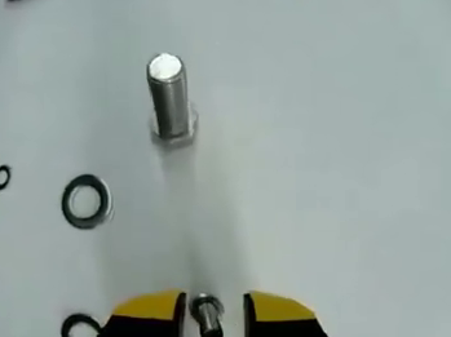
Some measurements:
The span of the large upright bolt seen at 168,96 from edge to edge is 1.9 cm.
Relative to the camera, the large upright bolt seen at 168,96 sits at a depth of 12.6 cm.
